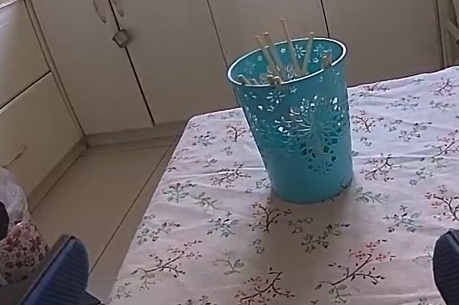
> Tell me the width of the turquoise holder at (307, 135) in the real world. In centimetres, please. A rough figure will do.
11
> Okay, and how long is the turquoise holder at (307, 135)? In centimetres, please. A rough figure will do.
20
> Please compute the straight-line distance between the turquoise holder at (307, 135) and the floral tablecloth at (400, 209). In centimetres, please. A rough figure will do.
13
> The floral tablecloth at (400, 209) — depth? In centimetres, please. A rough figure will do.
43
